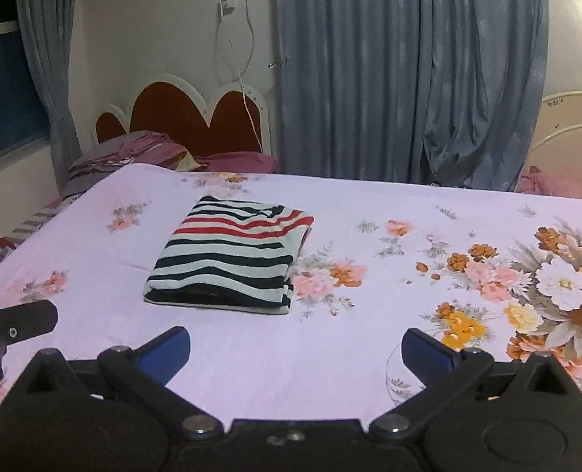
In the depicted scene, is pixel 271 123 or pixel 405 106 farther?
pixel 271 123

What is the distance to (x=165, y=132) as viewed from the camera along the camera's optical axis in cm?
210.1

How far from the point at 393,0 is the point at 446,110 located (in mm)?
665

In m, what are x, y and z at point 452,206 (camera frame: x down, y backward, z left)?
(-0.075, -0.707, -0.383)

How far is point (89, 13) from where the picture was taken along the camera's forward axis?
1.779 metres

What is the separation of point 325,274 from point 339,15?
1.548 metres

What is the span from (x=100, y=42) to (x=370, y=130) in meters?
2.155

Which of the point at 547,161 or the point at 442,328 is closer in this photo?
the point at 442,328

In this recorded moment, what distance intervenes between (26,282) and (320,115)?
161.9cm

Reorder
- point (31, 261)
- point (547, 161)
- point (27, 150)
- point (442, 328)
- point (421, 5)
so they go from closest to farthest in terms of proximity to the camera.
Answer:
point (442, 328)
point (31, 261)
point (421, 5)
point (547, 161)
point (27, 150)

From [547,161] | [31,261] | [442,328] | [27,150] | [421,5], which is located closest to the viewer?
[442,328]

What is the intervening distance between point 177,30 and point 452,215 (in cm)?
204.6

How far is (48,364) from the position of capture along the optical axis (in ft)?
0.221

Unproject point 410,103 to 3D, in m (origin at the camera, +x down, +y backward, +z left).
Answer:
(-0.720, -1.566, -0.630)

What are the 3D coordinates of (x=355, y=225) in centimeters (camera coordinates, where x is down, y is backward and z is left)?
(-2.1, -64.7, -12.8)

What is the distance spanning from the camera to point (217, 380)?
358mm

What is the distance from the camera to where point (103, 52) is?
194.3 cm

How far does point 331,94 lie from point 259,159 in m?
0.600

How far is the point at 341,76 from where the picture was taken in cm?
161.2

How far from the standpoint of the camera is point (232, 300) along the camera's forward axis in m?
0.469

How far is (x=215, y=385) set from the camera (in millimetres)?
352

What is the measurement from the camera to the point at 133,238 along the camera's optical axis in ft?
2.154

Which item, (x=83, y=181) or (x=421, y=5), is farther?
(x=83, y=181)
